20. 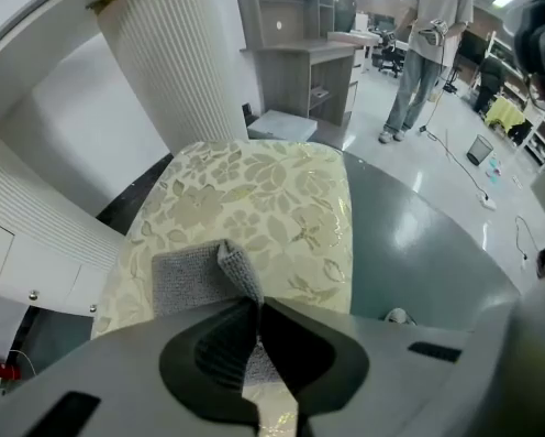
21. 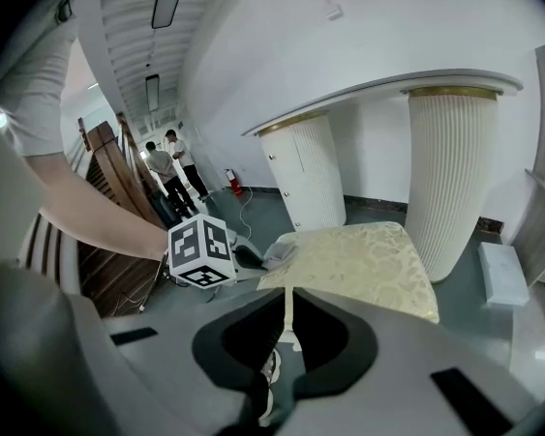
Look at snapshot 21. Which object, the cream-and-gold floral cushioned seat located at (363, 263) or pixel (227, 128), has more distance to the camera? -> pixel (227, 128)
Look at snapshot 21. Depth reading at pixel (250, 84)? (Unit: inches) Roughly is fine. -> 44
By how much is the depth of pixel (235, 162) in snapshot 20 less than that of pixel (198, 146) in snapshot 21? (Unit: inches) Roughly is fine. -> 112
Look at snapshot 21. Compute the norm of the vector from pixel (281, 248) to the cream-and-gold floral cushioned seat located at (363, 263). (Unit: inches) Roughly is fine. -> 7
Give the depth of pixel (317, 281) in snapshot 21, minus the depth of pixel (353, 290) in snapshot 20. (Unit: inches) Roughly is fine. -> -9
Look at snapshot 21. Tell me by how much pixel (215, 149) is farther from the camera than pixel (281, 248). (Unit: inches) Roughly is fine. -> 86
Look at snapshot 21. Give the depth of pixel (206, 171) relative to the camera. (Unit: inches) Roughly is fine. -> 139
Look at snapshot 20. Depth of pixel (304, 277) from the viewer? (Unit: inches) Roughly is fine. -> 5
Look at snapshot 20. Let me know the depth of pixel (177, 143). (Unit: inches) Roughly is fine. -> 16
